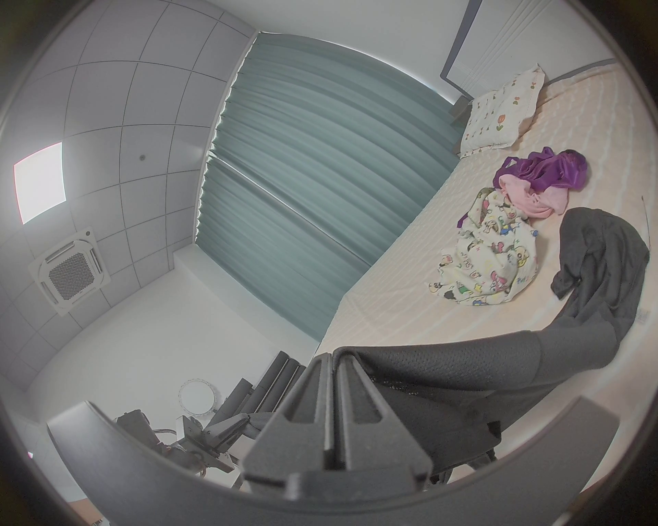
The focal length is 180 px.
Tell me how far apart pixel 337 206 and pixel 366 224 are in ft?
1.09

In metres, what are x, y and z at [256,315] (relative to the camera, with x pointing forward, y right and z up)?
(2.525, -1.097, -0.791)

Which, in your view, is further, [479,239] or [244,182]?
[244,182]

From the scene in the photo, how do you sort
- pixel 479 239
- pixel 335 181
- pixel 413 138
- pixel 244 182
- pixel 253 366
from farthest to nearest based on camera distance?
1. pixel 253 366
2. pixel 244 182
3. pixel 335 181
4. pixel 413 138
5. pixel 479 239

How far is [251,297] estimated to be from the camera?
2.68m

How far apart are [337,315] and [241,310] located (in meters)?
1.73

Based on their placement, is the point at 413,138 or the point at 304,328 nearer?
the point at 413,138

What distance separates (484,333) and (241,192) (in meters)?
2.43

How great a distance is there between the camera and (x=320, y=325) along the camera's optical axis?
2.58 metres

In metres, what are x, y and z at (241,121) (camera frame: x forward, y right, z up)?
(1.558, -0.987, 1.618)

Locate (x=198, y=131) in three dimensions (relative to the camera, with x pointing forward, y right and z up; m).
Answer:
(1.522, -1.566, 1.590)

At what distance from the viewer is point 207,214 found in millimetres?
2340

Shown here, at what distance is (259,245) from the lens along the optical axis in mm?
2256

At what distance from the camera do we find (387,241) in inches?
67.20

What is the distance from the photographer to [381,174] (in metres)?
1.45

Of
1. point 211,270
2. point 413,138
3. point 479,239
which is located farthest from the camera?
point 211,270

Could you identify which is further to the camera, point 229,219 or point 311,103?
point 229,219

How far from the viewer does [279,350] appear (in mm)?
2391

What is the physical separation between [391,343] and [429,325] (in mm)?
150

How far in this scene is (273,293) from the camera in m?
2.58

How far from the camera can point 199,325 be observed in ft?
7.31

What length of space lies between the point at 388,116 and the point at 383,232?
106.3 cm

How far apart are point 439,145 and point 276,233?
1908 millimetres
